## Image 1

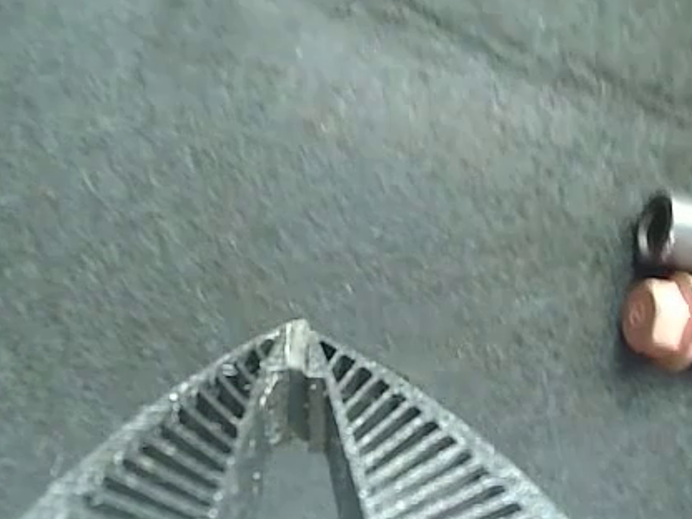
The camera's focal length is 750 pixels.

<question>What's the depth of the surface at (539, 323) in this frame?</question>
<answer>17.6 cm</answer>
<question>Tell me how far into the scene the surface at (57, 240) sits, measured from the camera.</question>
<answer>18.3 cm</answer>
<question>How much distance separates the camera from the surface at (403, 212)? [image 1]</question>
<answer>18.3 cm</answer>
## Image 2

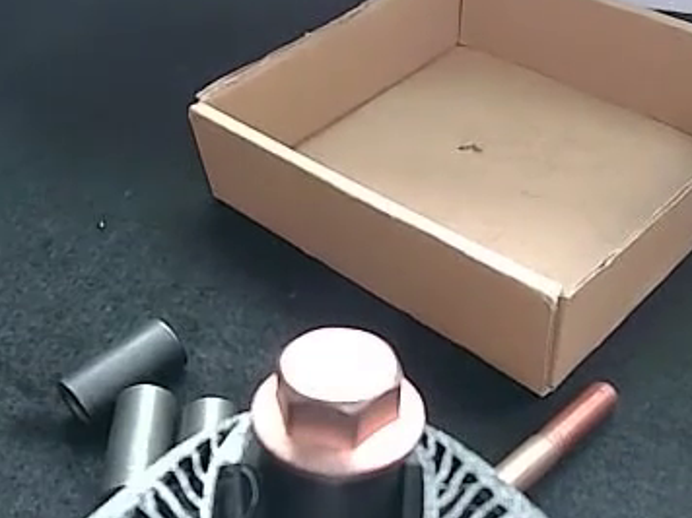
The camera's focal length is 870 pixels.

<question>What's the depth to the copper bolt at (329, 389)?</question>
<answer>11.0 cm</answer>
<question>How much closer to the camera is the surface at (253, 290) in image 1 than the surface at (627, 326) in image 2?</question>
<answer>9.9 cm</answer>
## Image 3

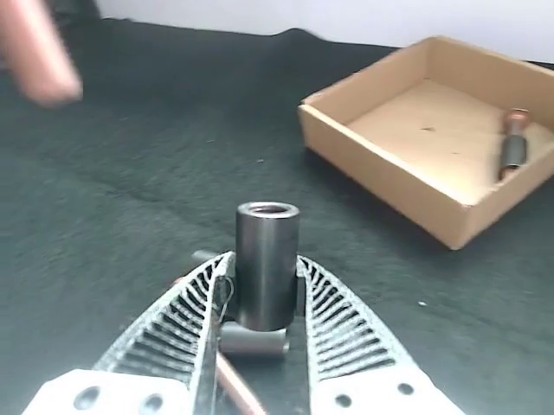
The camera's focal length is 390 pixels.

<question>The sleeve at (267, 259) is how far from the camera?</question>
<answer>11.8 cm</answer>
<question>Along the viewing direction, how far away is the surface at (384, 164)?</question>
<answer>25.6 cm</answer>
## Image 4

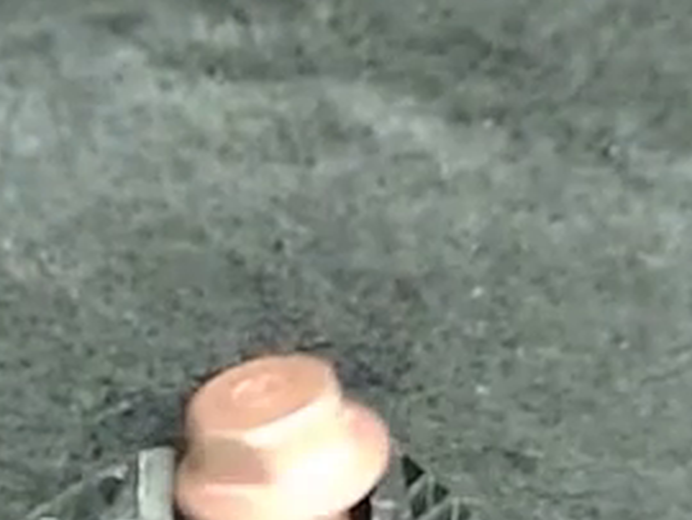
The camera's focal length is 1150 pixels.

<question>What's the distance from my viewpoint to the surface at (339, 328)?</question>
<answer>13.4 cm</answer>
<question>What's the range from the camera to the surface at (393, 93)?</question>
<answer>13.2 cm</answer>
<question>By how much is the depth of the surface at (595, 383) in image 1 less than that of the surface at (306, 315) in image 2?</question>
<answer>11.5 cm</answer>
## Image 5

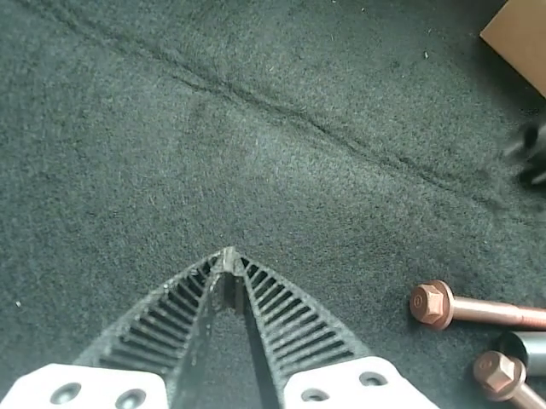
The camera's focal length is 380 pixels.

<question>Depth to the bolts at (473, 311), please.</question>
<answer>16.6 cm</answer>
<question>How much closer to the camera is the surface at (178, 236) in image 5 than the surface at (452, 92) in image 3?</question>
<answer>18.8 cm</answer>
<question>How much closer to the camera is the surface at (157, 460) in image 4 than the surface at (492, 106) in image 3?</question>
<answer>21.8 cm</answer>
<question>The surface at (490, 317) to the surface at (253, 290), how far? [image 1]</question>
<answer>5.5 cm</answer>
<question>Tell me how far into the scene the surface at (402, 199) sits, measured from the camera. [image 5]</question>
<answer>19.4 cm</answer>
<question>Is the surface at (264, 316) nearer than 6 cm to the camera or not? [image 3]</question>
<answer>Nope</answer>
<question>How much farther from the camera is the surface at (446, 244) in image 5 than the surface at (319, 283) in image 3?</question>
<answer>6.7 cm</answer>
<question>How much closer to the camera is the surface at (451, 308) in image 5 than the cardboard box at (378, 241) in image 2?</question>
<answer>10.7 cm</answer>
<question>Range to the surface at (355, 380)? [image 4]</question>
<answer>13.5 cm</answer>
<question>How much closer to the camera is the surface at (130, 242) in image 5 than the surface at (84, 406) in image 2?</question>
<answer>7.1 cm</answer>
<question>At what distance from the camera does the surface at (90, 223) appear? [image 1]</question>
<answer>18.4 cm</answer>
